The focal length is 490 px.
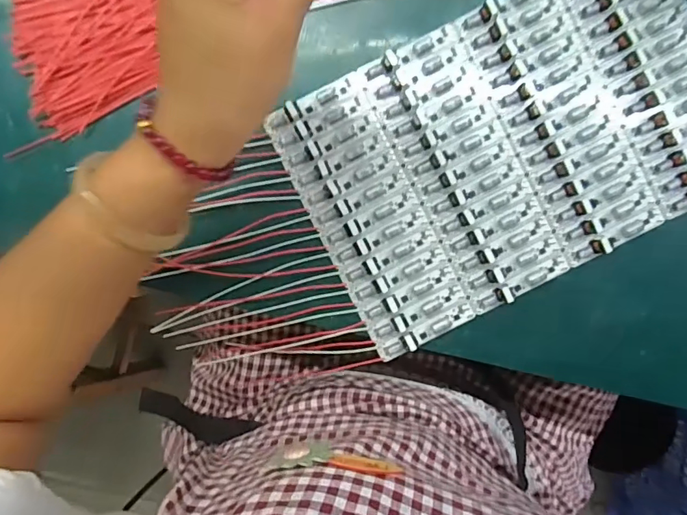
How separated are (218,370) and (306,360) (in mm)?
89

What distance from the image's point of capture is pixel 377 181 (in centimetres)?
35.0

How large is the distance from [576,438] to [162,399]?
0.414m

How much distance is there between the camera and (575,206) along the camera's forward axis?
0.345 metres

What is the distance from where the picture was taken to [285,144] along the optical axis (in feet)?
1.146

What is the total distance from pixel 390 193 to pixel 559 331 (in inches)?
6.34

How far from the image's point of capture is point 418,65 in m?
0.348

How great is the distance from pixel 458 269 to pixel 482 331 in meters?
0.049

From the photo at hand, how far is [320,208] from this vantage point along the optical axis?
348 millimetres

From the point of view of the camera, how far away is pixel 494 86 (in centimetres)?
34.6

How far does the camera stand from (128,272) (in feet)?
0.887

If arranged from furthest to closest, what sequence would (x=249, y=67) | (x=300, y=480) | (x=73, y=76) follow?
1. (x=73, y=76)
2. (x=300, y=480)
3. (x=249, y=67)

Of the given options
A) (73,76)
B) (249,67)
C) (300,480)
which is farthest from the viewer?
(73,76)

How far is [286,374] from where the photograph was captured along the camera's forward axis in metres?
0.468

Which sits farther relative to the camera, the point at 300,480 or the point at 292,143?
the point at 292,143

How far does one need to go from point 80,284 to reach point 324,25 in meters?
0.234

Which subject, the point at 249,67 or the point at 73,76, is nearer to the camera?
the point at 249,67

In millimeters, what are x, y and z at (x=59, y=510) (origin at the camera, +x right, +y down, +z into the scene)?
(-147, 131, 253)

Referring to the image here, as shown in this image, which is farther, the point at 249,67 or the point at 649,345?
the point at 649,345

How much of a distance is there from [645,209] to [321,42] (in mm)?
257

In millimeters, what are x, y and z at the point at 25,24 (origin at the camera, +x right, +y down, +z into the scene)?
(-217, -160, 343)

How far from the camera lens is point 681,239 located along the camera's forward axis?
1.159 ft

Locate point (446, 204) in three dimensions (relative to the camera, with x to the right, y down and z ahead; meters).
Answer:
(0.073, -0.037, 0.349)
